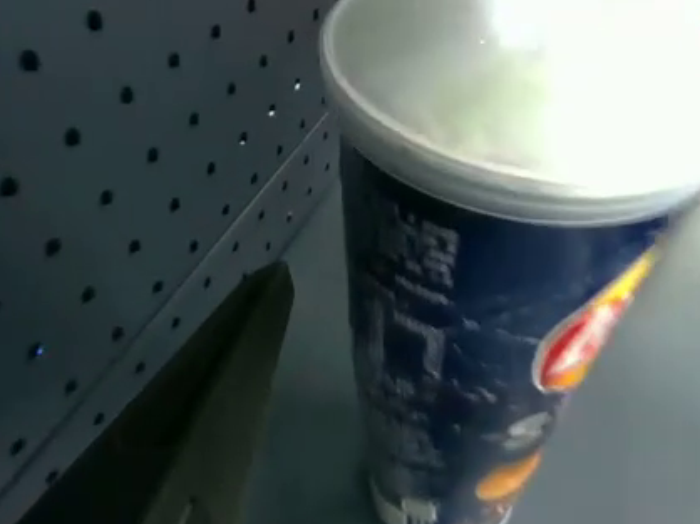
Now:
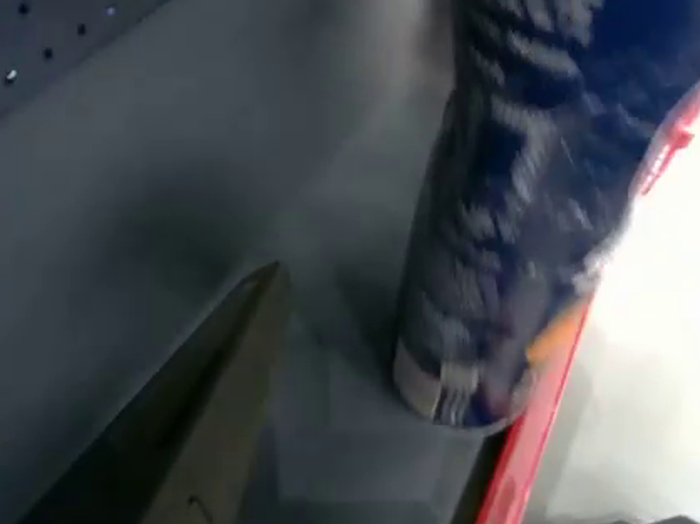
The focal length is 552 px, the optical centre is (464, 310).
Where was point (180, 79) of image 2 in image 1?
[320, 348]
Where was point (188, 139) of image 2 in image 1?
[349, 433]
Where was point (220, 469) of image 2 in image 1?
on the gripper
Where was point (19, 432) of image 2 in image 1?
out of view
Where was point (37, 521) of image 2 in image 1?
on the gripper
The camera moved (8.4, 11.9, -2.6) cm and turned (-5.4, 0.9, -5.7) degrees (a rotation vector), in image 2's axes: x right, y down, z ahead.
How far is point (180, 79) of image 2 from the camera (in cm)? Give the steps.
Match in image 1: (320, 348)
Lens distortion: small
Without the rotation = (320, 348) rotated by (5.4, -0.9, 5.7) degrees = (310, 281)
Disparity in y = 281 - 79 = 202 px
Pixels from centre = 281 - 310 = -29 px
Depth = (focal length · move down - pixels from centre · move ahead) / disparity = (552 · 11.9 - (-29) · (-2.6)) / 202 = (6568.8 - 75.4) / 202 = 6493.4 / 202 = 32.1 cm
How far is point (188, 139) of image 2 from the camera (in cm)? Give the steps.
Match in image 1: (349, 433)
Lens distortion: small
Without the rotation = (349, 433) rotated by (5.4, -0.9, 5.7) degrees = (333, 368)
Disparity in y = 368 - 139 = 229 px
Pixels from centre = 368 - 310 = 58 px
Depth = (focal length · move down - pixels from centre · move ahead) / disparity = (552 · 11.9 - 58 · (-2.6)) / 229 = (6568.8 - (-150.8)) / 229 = 6719.6 / 229 = 29.3 cm
